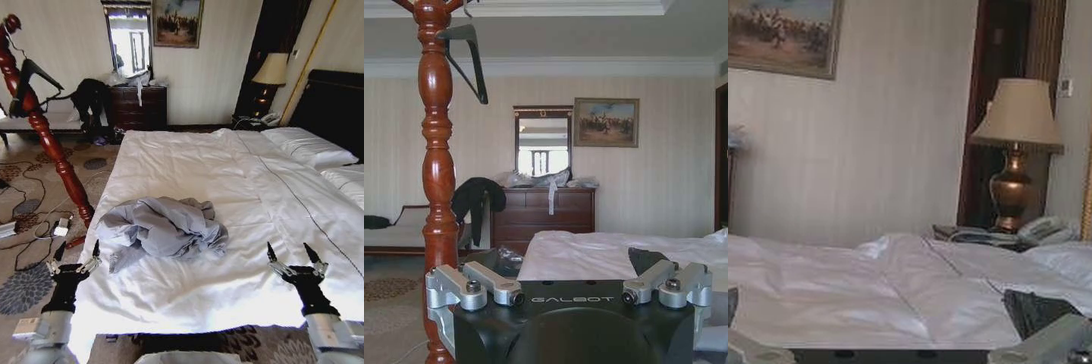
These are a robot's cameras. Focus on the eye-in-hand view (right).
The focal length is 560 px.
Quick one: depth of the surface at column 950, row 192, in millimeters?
4091 millimeters.
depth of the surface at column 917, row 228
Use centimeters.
404 centimeters.
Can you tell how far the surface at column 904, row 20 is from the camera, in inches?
154 inches.
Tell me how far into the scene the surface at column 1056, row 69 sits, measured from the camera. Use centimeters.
293 centimeters.
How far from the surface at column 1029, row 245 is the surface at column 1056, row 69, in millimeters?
1027 millimeters.
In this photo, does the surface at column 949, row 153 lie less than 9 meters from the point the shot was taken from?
Yes.
